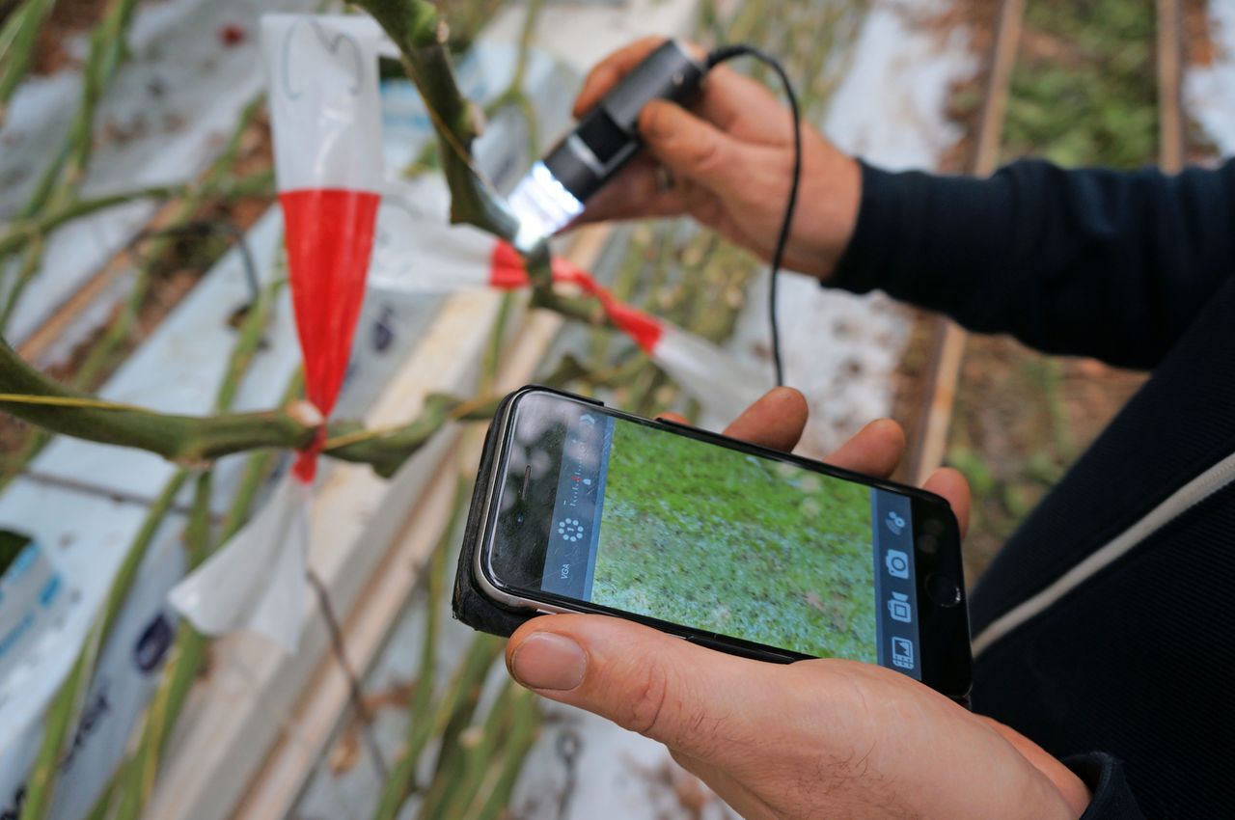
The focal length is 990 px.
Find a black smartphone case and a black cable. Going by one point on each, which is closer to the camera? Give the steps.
Black smartphone case: at (514, 617), depth ≈ 25.2 cm
Black cable: at (794, 183), depth ≈ 38.0 cm
Depths: 25.2 < 38.0
Answer: black smartphone case
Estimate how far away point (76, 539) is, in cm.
37.2
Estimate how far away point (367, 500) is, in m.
0.44
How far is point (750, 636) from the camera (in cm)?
27.4
